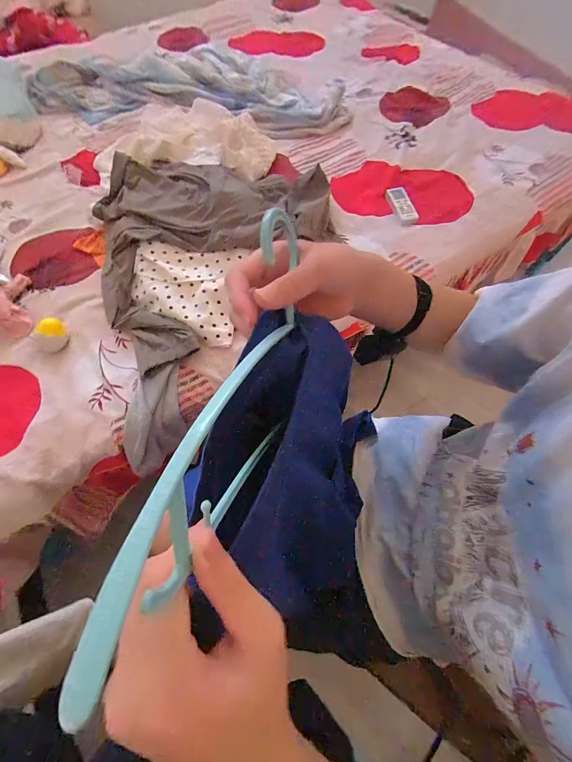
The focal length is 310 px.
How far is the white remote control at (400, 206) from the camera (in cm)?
82.3
